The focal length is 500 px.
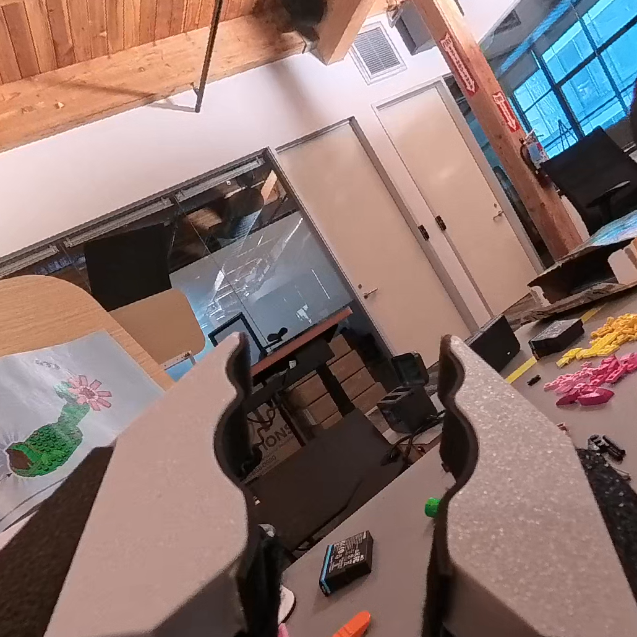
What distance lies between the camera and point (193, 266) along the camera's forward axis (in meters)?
4.178

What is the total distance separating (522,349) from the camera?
2.309 feet

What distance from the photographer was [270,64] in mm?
4845

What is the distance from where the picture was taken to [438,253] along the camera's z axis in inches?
195.58

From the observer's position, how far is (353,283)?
4519 mm

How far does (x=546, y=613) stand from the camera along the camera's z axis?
58mm

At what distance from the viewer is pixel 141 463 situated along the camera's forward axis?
87mm

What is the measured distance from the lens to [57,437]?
0.401 m

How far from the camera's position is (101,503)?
0.257 ft
